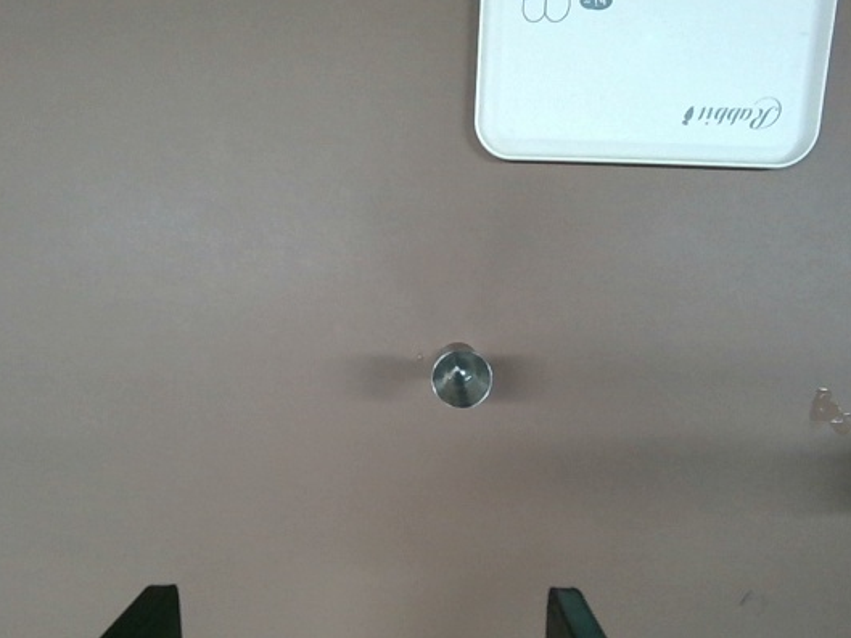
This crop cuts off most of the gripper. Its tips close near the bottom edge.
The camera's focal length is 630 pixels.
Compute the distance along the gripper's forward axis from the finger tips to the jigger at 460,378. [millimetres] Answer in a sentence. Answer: The gripper's remaining advance to be level with the jigger at 460,378 is 344 millimetres.
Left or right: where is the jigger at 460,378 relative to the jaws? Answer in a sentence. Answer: To bring the tool in line with the jigger at 460,378, nudge it right.
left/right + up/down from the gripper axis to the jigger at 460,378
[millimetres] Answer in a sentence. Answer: To center the jigger at 460,378 on the tool axis, the gripper moves 57 millimetres to the right and 41 millimetres up.
